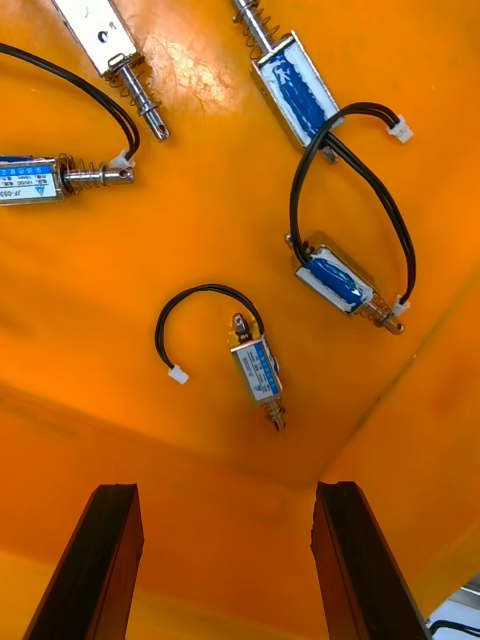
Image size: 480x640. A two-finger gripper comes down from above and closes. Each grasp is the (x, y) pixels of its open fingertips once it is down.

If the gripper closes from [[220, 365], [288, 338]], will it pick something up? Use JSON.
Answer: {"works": true}

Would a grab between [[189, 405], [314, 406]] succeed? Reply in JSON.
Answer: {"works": false, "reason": "slips"}

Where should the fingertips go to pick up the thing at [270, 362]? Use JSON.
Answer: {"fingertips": [[207, 354], [293, 328]]}

